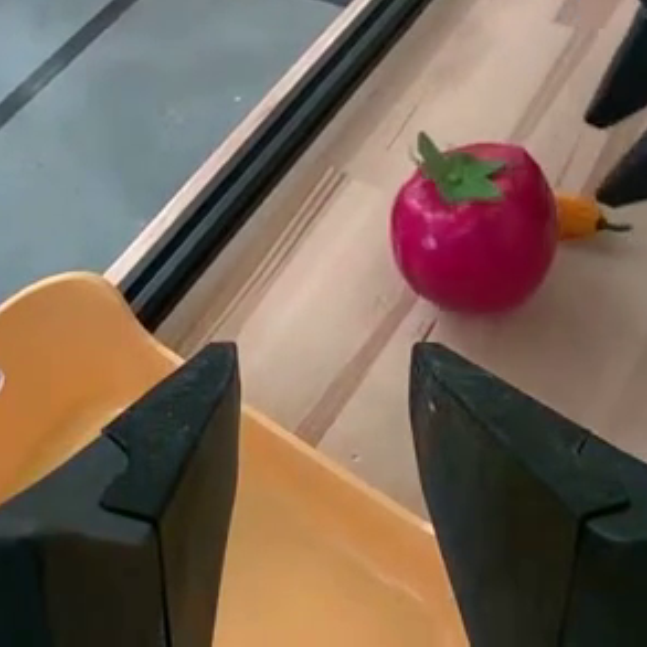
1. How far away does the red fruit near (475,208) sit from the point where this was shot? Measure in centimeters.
26.3 cm.
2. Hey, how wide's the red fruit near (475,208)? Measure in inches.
2.4 in.
